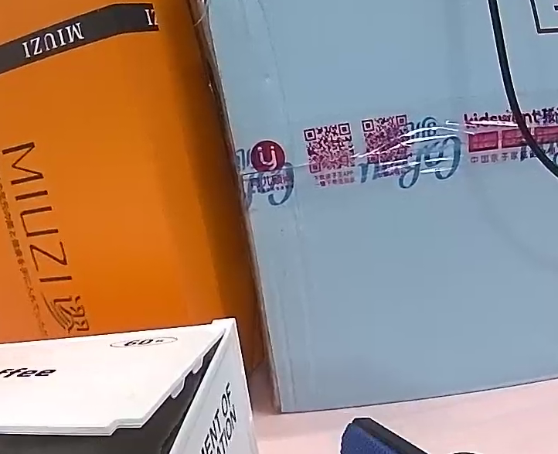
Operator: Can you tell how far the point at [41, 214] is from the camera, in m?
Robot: 0.287 m.
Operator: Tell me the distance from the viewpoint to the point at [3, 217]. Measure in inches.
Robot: 11.5 in.
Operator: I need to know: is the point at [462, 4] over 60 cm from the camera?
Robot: No.
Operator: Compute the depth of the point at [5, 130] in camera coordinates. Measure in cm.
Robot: 27.6 cm.
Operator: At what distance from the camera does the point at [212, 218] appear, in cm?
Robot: 29.6 cm.
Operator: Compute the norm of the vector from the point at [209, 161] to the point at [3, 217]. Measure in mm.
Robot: 118 mm.
